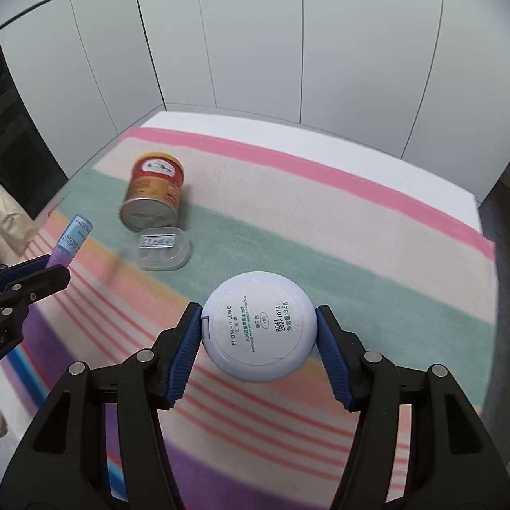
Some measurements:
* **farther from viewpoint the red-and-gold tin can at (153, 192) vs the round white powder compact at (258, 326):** red-and-gold tin can
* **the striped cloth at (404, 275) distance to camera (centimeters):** 18.5
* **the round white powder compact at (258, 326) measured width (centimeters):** 5.3
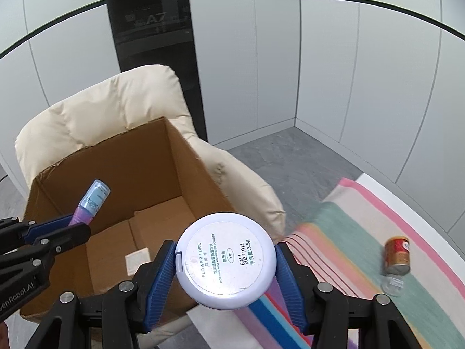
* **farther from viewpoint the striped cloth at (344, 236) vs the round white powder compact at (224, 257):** striped cloth
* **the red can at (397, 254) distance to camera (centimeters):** 26.6
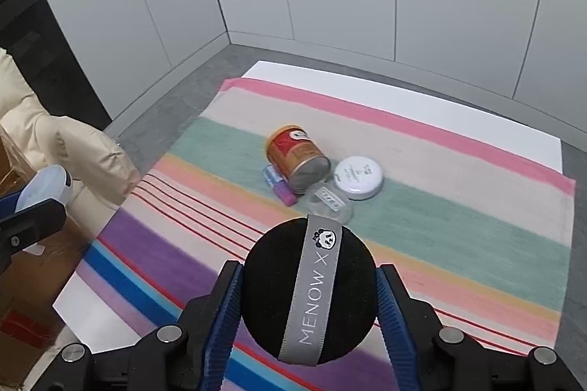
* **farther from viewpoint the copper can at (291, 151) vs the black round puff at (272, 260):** copper can
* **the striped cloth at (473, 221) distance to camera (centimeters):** 34.0
